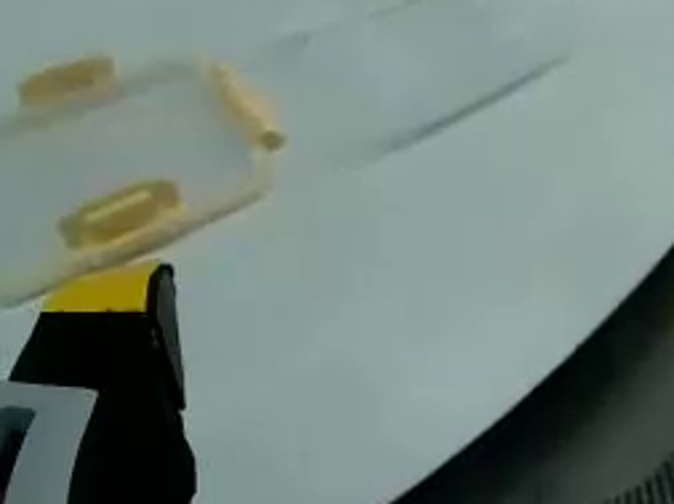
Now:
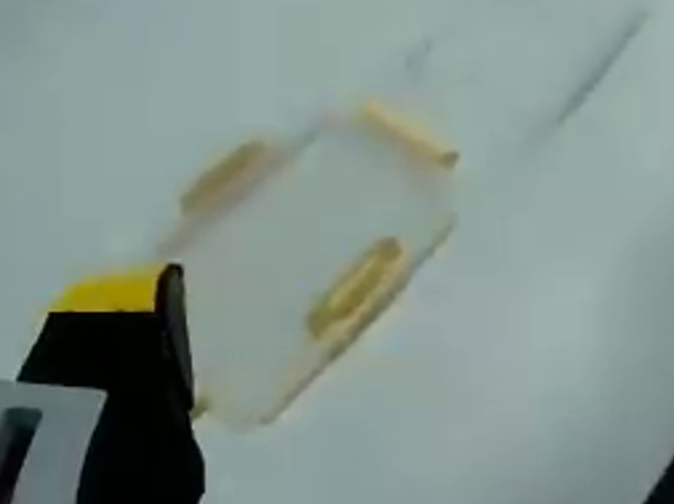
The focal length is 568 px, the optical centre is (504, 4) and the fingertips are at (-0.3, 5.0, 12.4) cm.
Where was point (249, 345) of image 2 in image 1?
[17, 235]
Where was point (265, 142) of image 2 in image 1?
[115, 66]
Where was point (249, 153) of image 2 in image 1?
[97, 69]
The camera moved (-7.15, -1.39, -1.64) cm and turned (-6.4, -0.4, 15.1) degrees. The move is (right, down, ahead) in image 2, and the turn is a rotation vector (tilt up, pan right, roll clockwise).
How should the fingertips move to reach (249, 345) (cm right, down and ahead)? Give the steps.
Match in image 1: (17, 235)
Lens distortion: too large to triangulate
Depth by eye ≈ 20.7 cm
Right of the camera ≈ -11.7 cm
Down from the camera ≈ 15.7 cm
From the fingertips = (right, down, depth) − fingertips = (-11.7, 15.7, 20.7) − (-0.3, 5.0, 12.4) = (-11.4, 10.7, 8.3) cm
Would closing now pinch that exact spot? no
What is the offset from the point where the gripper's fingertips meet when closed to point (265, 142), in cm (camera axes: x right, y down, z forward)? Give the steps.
Match in image 1: (115, 66)
Lens distortion: too large to triangulate
Depth by eye ≈ 27.8 cm
Right of the camera ≈ -12.8 cm
Down from the camera ≈ 7.4 cm
From the fingertips = (right, down, depth) − fingertips = (-12.8, 7.4, 27.8) − (-0.3, 5.0, 12.4) = (-12.5, 2.4, 15.4) cm
Would closing now pinch that exact spot? no
